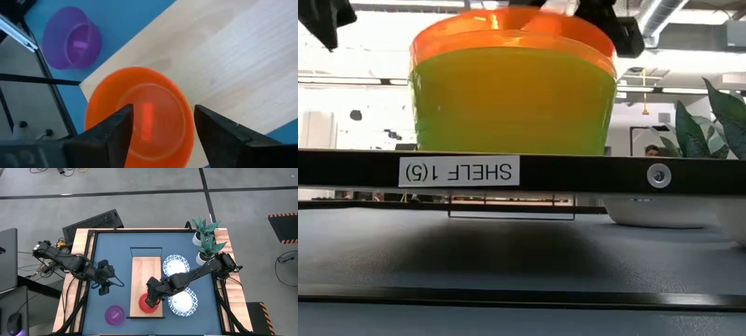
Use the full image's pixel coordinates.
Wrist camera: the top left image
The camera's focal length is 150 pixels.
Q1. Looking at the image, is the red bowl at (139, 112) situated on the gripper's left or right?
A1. left

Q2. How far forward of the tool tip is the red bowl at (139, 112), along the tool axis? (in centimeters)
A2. 7.0 cm

